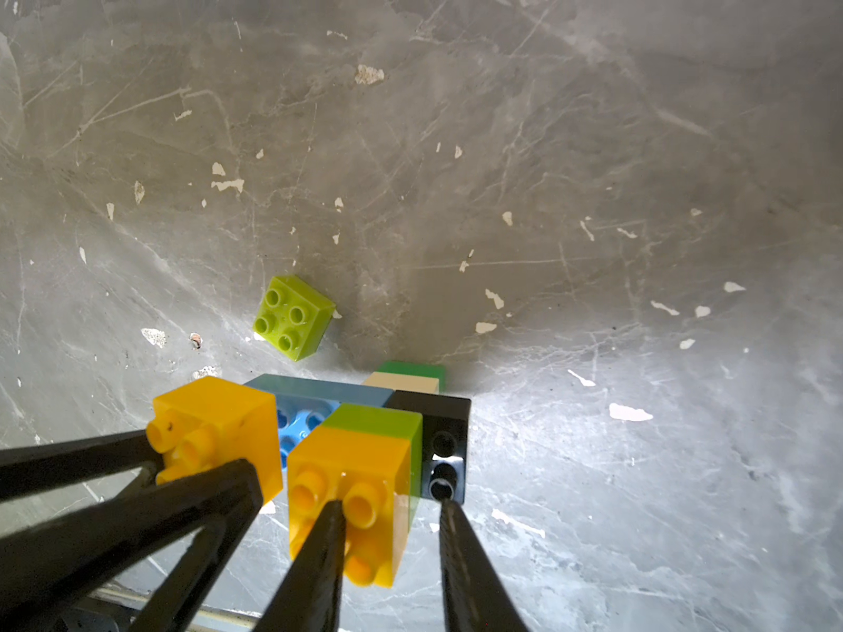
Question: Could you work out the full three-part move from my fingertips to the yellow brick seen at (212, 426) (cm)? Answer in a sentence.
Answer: To land the fingertips on the yellow brick seen at (212, 426), translate the gripper 5.0 centimeters to the left, 1.8 centimeters up and 1.3 centimeters forward.

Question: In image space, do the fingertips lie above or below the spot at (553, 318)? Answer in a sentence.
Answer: In the frame, the fingertips are below the spot at (553, 318).

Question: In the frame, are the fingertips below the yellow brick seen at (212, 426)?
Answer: Yes.

